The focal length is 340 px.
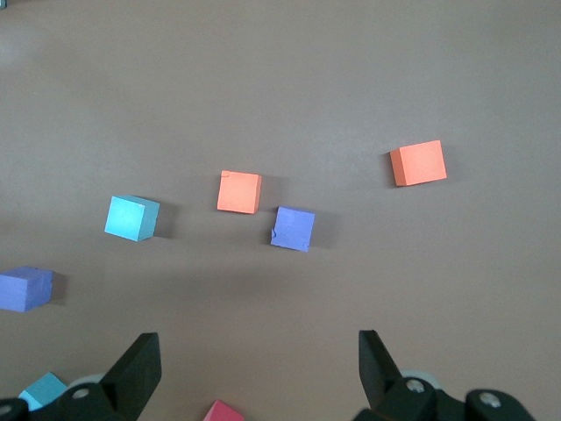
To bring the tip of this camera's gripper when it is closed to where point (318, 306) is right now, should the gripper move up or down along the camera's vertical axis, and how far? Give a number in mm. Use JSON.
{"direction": "down", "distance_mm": 108}

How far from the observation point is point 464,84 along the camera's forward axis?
0.56 meters

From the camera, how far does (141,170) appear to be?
1.980 feet

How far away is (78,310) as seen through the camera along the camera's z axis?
0.63 m

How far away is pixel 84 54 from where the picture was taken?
0.60 meters

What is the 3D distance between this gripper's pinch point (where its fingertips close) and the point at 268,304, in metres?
0.46

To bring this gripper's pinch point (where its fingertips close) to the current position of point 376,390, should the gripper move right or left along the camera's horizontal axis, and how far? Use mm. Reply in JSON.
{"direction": "right", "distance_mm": 45}

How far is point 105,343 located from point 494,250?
719 mm

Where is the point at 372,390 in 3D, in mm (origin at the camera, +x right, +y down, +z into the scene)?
(34, 69, 129)

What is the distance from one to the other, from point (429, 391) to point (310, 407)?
59.6cm

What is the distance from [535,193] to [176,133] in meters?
0.62

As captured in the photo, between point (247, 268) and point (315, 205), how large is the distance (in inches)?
6.44

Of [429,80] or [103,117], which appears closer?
[429,80]

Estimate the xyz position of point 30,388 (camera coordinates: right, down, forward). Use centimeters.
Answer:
(-45.3, 31.7, 60.5)

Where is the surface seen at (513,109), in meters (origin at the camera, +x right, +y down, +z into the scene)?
(0.380, -0.169, 0.553)

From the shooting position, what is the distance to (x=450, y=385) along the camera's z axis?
1.948 ft

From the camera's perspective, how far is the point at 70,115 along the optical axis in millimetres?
606

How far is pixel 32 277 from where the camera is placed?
58.6cm

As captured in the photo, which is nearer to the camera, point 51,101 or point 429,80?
point 429,80

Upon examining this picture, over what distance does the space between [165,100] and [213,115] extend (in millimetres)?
90

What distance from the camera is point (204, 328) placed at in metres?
0.62

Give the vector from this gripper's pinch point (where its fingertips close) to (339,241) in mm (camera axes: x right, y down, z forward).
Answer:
(110, -8, 425)

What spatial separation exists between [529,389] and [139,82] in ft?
2.84

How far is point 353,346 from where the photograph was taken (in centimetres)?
60.1
